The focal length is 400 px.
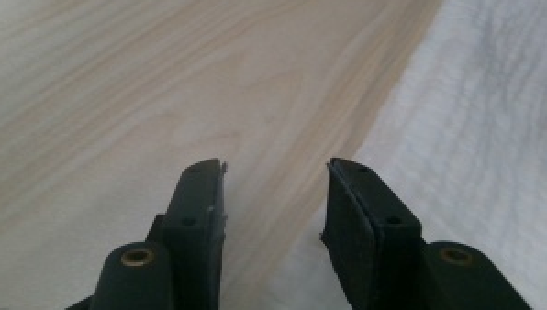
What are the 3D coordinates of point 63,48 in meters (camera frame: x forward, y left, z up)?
(0.135, 0.074, 0.038)

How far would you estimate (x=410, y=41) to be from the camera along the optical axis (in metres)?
0.19

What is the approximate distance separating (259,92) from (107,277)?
0.10 m

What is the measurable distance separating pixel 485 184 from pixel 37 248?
0.520 feet

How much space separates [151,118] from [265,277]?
0.06 metres

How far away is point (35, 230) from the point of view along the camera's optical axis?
104 mm

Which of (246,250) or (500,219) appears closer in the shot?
(246,250)

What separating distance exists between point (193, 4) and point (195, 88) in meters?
0.04

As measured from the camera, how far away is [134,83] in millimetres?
137

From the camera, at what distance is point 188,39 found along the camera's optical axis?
0.505 feet

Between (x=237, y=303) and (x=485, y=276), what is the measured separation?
0.221ft

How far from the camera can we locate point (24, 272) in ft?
0.32

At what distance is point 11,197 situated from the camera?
107 millimetres

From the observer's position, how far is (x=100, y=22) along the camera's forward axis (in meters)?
0.15

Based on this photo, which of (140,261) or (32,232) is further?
(32,232)

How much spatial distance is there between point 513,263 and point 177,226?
0.13 meters

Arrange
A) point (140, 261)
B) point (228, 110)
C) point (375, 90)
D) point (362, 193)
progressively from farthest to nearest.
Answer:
point (375, 90), point (228, 110), point (362, 193), point (140, 261)

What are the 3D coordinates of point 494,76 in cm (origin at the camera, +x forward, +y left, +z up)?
(19.7, -10.3, 3.7)

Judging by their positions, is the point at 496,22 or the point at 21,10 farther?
the point at 496,22

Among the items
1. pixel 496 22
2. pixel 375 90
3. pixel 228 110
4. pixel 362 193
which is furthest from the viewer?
pixel 496 22

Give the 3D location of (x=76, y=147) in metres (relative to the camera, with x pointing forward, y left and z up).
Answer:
(0.119, 0.062, 0.002)

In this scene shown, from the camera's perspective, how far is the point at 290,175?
0.14 metres

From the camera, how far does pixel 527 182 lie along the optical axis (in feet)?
0.55
